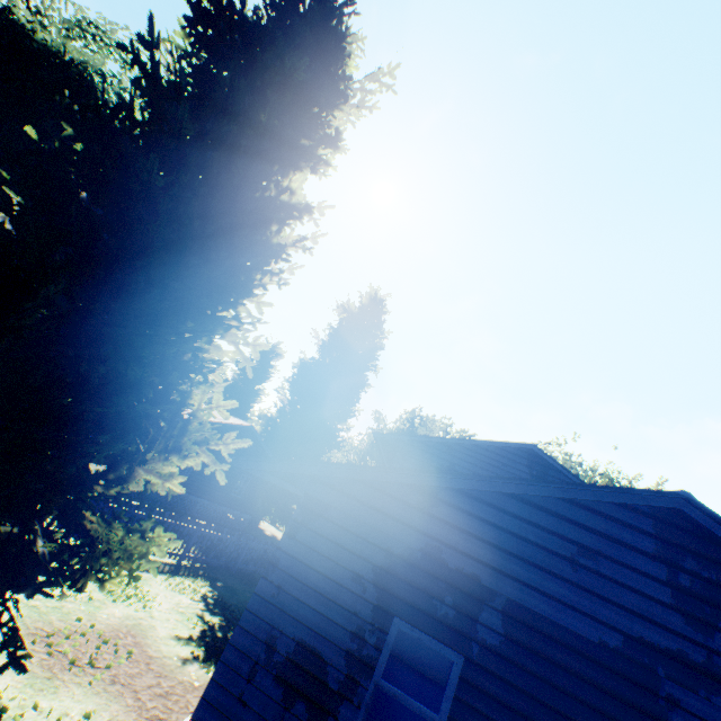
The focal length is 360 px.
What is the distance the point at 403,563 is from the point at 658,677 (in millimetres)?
3410

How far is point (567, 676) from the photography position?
473cm

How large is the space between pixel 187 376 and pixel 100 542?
3.12 m

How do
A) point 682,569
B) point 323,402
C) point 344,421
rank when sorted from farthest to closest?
1. point 344,421
2. point 323,402
3. point 682,569

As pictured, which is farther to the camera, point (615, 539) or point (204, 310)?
point (204, 310)

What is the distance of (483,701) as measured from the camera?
472 cm

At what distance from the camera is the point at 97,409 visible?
536 cm

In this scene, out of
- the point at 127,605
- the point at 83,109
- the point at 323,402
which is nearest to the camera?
the point at 83,109

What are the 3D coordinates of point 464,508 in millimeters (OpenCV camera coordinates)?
(1670, 2374, 5777)

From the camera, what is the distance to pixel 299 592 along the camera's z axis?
18.2 feet

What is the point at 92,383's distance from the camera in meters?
5.79

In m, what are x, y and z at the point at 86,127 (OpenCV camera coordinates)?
(-4.09, -3.47, 5.38)

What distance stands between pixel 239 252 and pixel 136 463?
3901 mm

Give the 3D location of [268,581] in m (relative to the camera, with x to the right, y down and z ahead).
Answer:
(-1.44, 3.47, 5.66)

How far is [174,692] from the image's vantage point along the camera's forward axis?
720 centimetres

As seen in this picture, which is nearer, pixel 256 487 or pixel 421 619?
pixel 421 619

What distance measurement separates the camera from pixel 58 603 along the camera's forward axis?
26.5 ft

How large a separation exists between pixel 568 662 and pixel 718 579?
7.89 feet

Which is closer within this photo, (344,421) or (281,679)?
(281,679)

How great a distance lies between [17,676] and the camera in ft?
19.0

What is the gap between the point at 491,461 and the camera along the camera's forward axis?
15.5m

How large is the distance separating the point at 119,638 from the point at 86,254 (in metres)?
8.20

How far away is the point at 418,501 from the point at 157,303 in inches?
207
